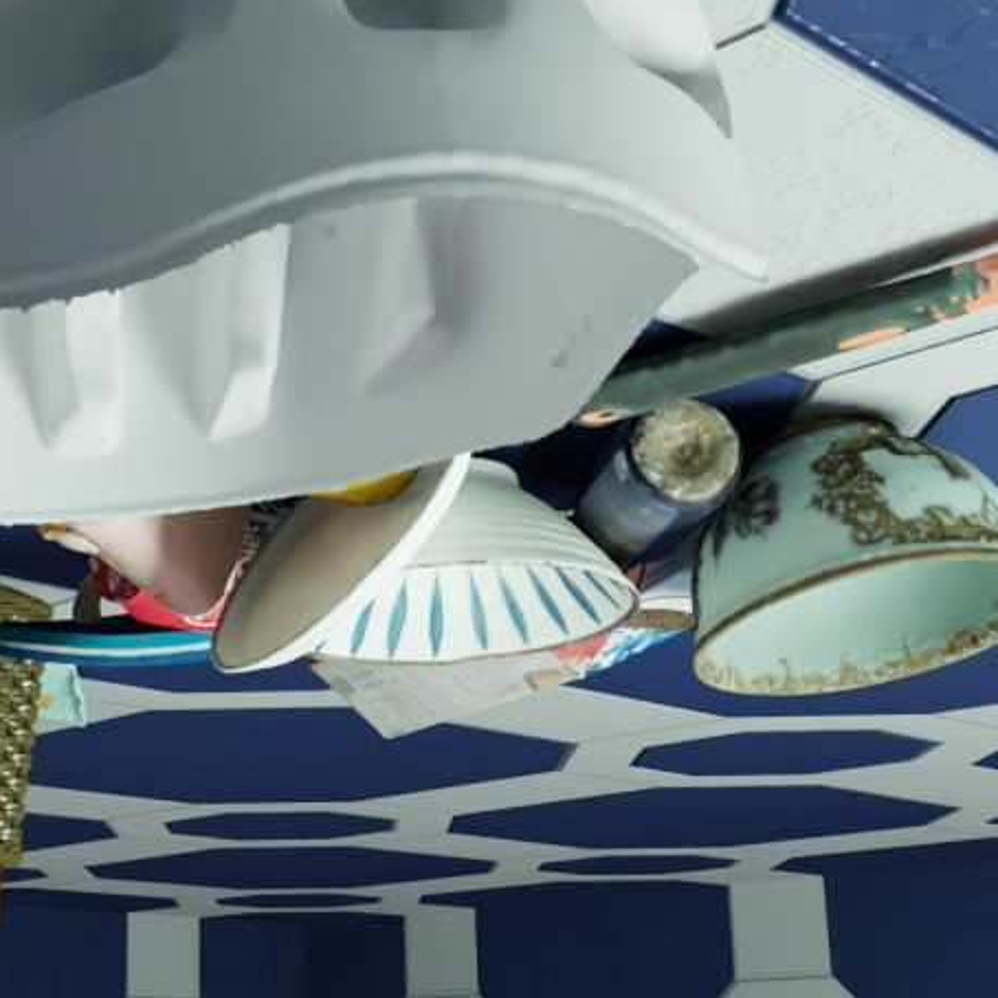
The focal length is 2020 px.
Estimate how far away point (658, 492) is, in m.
0.91
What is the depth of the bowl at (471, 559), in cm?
95.7
